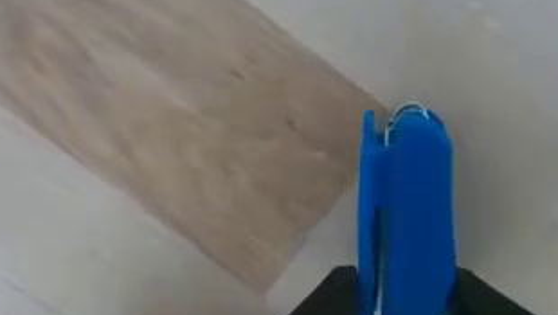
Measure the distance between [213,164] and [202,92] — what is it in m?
0.014

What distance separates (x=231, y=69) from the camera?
0.371 feet

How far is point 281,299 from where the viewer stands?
0.120m

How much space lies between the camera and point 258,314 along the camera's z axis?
122 mm

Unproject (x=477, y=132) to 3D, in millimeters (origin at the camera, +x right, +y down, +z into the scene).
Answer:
(37, -5, 105)

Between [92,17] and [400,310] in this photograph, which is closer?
[400,310]

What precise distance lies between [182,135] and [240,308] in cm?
3.8

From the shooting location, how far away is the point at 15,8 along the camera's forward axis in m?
0.121

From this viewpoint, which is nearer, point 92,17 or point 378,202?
point 378,202

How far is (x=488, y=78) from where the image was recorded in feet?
0.337

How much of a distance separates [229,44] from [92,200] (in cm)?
4.4

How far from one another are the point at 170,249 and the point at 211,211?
0.041 ft

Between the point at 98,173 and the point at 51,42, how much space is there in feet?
0.088

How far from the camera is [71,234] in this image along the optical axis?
0.128 metres

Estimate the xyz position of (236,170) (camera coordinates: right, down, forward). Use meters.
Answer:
(-0.008, 0.003, 0.117)

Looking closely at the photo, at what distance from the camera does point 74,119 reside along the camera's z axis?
0.122 metres

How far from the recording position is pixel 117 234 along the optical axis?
12.5 centimetres

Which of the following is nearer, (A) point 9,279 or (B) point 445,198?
(B) point 445,198

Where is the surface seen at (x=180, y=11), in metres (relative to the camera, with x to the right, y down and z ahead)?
(-0.018, -0.027, 0.113)

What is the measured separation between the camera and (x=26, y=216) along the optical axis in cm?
12.9

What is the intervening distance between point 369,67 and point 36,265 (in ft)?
0.271
